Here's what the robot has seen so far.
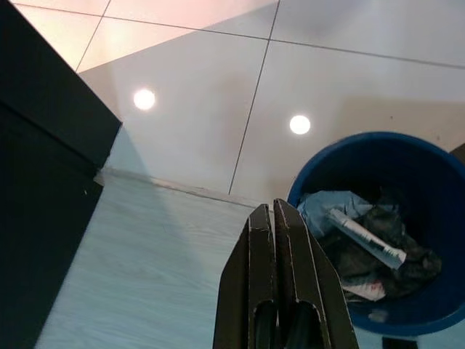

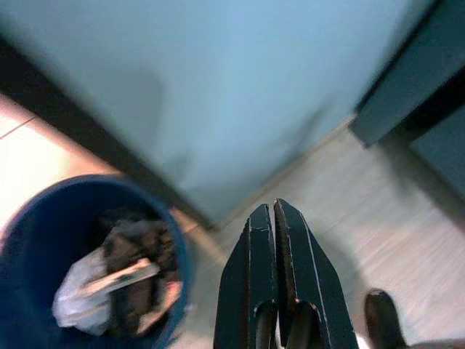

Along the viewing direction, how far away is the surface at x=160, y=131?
21.7 centimeters.

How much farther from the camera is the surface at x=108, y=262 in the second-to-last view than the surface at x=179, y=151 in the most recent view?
43.5 centimeters.

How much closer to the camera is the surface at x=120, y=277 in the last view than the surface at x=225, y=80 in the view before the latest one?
35.1 centimeters.

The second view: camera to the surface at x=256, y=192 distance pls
70.7 centimeters.

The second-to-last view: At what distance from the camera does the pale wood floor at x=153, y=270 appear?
68.8 centimeters.

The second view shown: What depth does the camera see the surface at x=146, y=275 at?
50.7 centimeters.

